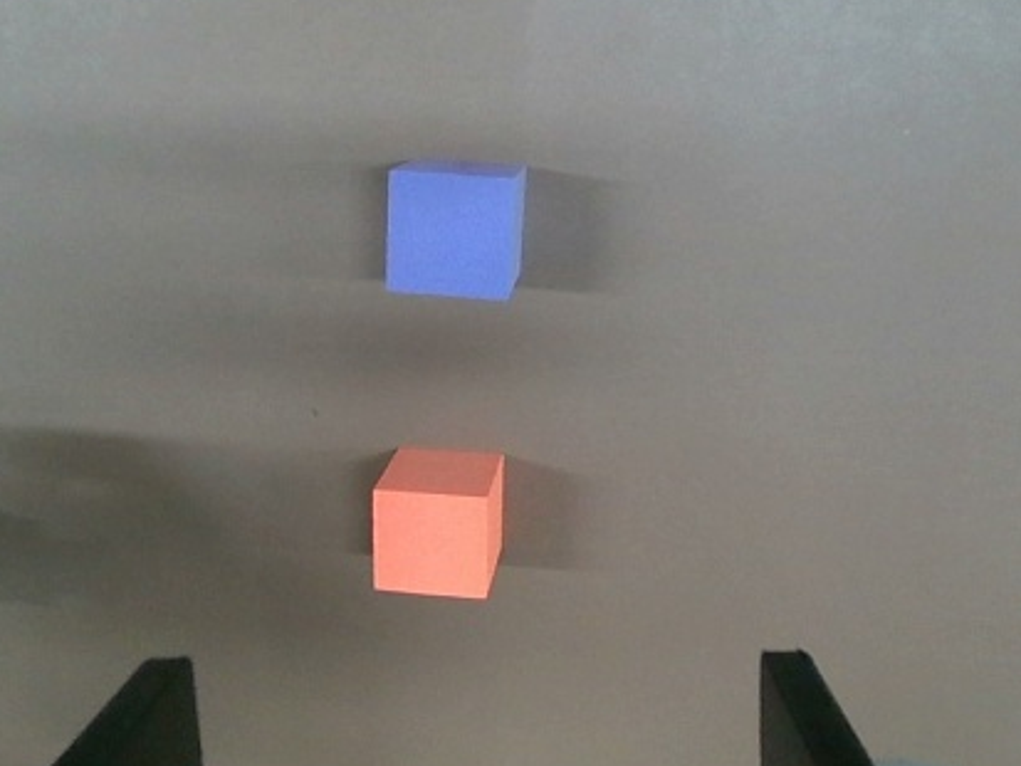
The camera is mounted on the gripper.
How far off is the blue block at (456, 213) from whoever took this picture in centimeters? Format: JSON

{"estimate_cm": 45}

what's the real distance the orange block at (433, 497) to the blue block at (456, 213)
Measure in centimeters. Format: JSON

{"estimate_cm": 15}

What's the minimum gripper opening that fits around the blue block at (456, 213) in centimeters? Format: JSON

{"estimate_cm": 6}

